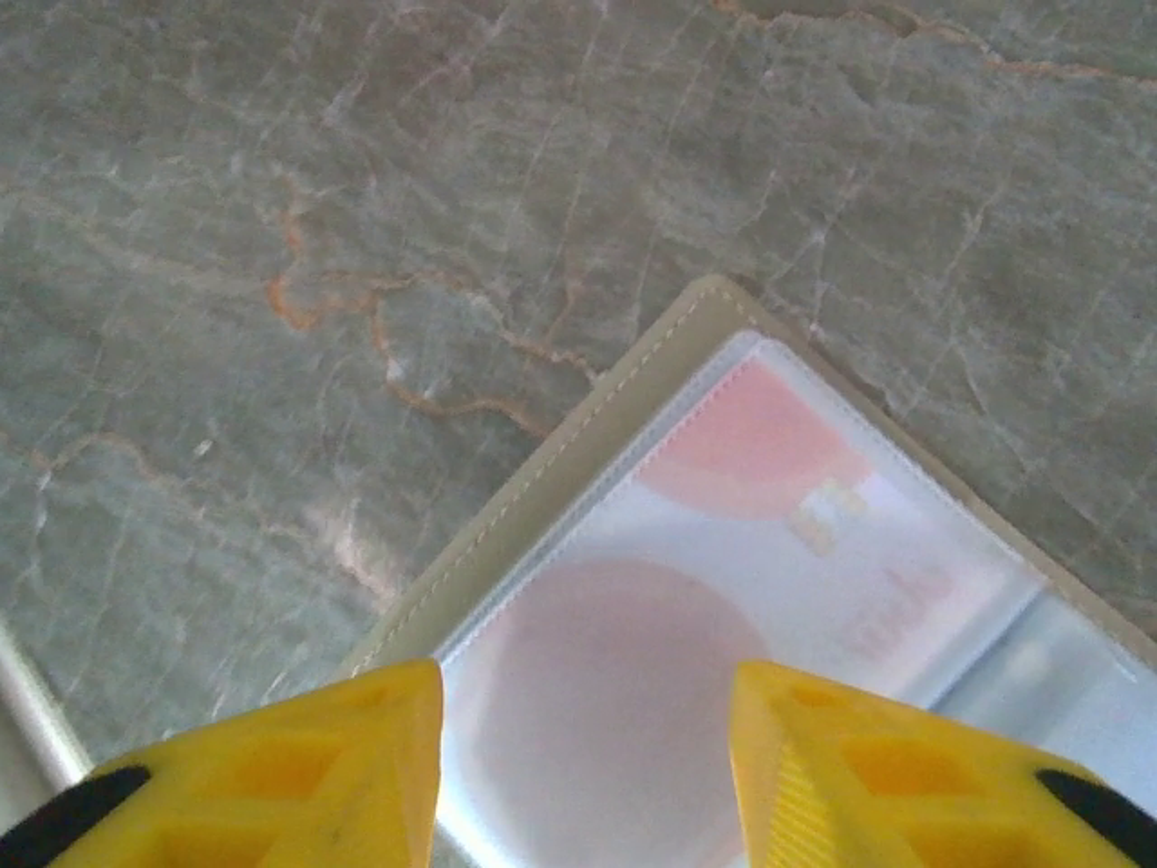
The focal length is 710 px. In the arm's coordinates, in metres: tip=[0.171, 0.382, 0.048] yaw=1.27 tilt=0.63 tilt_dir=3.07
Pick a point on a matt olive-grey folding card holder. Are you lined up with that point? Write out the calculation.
Matt olive-grey folding card holder: at (525, 500)
Going straight down, the gripper lands at: (613, 663)
Gap right in the image: about -0.017 m
Gap up in the image: about 0.027 m
Image right, in the arm's axes = (cos(yaw), sin(yaw)) = (cos(1.27), sin(1.27)) = (0.296, 0.955)
Image up, in the arm's axes = (-sin(yaw), cos(yaw)) = (-0.955, 0.296)
Move = gap right * image right + gap up * image up = -0.017 * (0.296, 0.955) + 0.027 * (-0.955, 0.296) = (-0.031, -0.008) m
Target = tip + move = (0.171, 0.382) + (-0.031, -0.008) = (0.140, 0.374) m
Distance to move = sqrt((-0.031)^2 + (-0.008)^2) = 0.032 m
Lined up (within 0.02 m)? 0.032 >= 0.02, so no
